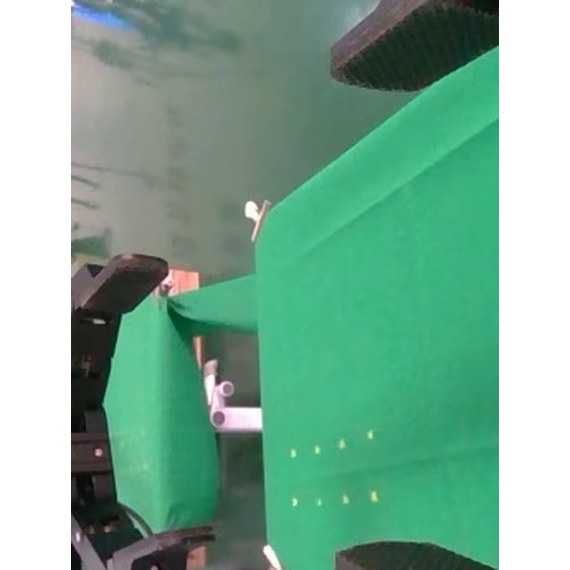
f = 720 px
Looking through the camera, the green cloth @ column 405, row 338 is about 0.794 m away.
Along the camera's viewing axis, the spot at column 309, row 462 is 0.932 m out.
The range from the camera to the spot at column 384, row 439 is 0.810 m.
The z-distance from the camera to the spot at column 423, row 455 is 0.755 m.
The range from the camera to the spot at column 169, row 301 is 1.457 m.
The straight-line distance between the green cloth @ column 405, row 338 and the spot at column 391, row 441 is 0.120 m.
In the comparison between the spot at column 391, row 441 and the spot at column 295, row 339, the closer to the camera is the spot at column 391, row 441.
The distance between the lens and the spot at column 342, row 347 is 0.890 m.
